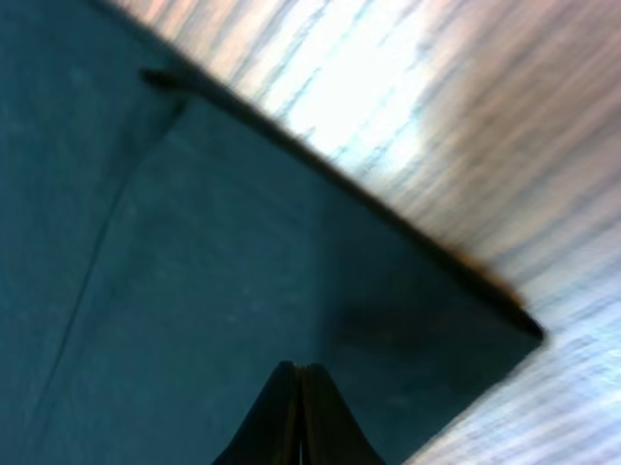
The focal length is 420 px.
Depth reading at the spot at pixel (12, 246) in centimeters?
18
The spot at pixel (474, 138) is how far from the camera in centimeters?
12
What's the length of the vector from the spot at pixel (514, 246) to the spot at pixel (111, 280) in centimeters?
15
I'm wondering how far the spot at pixel (405, 144) is from the spot at pixel (12, 246). (in centimeters)
17
